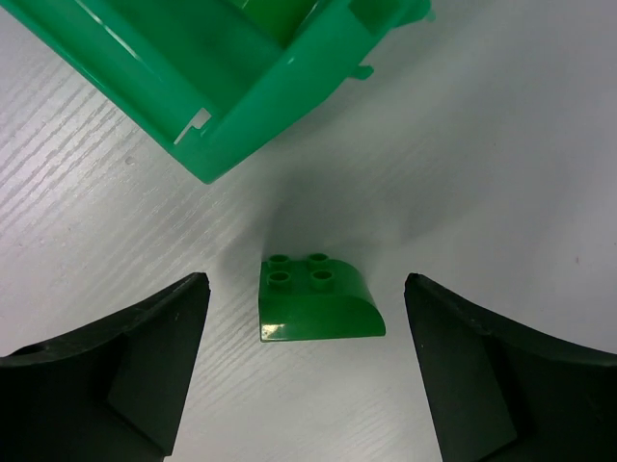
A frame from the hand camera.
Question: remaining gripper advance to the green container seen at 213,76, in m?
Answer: 0.014 m

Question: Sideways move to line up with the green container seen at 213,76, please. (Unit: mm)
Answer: 24 mm to the left

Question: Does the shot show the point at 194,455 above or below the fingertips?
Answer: below

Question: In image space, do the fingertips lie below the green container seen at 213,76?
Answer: yes

